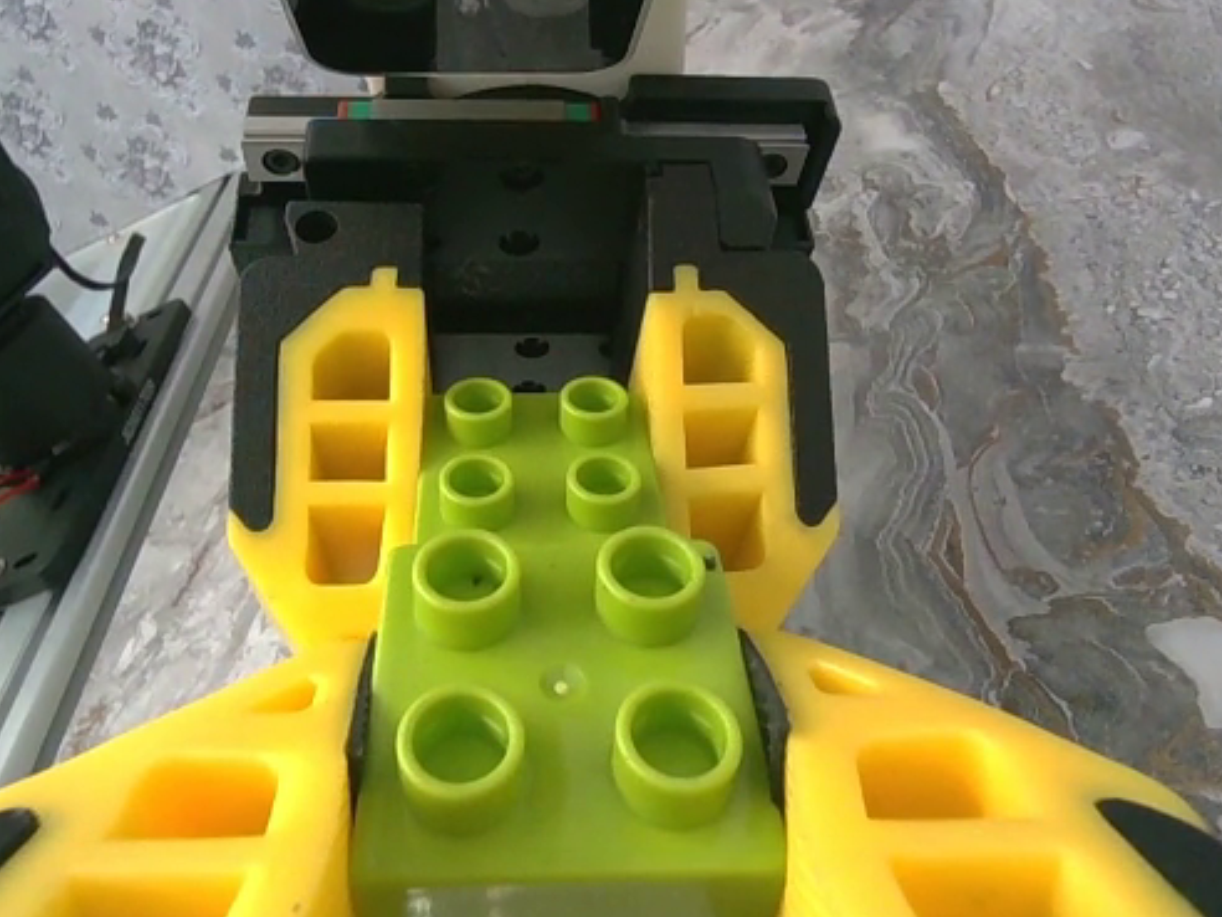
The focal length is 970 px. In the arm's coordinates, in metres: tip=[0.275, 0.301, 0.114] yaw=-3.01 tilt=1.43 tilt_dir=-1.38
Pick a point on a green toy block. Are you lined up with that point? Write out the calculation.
Green toy block: at (565, 766)
Going straight down, the gripper lands at: (560, 698)
Offset right in the picture ≈ 0.005 m
Offset up in the picture ≈ -0.015 m
Picture right, in the arm's axes = (cos(yaw), sin(yaw)) = (cos(-3.01), sin(-3.01)) = (-0.991, -0.131)
Picture up, in the arm's axes = (-sin(yaw), cos(yaw)) = (0.131, -0.991)
Move = offset right × picture right + offset up × picture up = 0.005 × (-0.991, -0.131) + (-0.015) × (0.131, -0.991) = (-0.007, 0.014) m
Target = tip + move = (0.275, 0.301) + (-0.007, 0.014) = (0.268, 0.315) m
Length of the move = √((-0.007)² + 0.014²) = 0.016 m
Lined up (within 0.02 m)? 0.016 < 0.02, so yes
